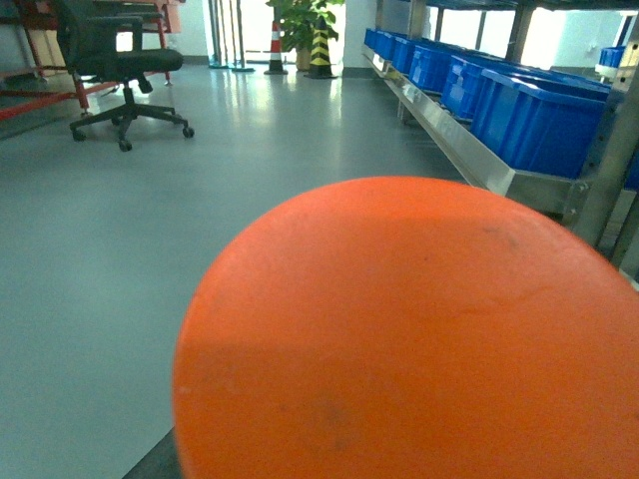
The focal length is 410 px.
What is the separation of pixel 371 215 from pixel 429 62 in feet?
5.632

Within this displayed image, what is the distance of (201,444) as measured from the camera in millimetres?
60

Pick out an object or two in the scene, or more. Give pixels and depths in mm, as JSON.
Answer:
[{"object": "capacitor", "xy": [409, 330], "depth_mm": 70}]

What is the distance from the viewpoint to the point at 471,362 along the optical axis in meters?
0.067

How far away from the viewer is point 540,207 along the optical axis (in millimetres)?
846

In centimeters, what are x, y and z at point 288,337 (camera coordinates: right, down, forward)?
(-0.7, 1.5, 7.0)

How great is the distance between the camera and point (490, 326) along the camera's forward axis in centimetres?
7.2

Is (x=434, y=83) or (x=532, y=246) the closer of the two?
(x=532, y=246)

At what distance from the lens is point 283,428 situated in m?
0.061

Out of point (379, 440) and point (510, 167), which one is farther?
point (510, 167)

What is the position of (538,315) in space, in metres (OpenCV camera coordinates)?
(0.039, 0.012, 0.074)

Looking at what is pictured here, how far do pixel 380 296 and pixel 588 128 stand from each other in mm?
920

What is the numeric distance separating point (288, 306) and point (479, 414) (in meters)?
0.036

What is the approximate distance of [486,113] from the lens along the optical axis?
1.019 metres

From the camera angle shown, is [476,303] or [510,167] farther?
[510,167]

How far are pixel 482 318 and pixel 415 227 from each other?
2.6 centimetres

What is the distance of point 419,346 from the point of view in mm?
69

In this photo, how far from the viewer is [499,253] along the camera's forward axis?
0.278 feet
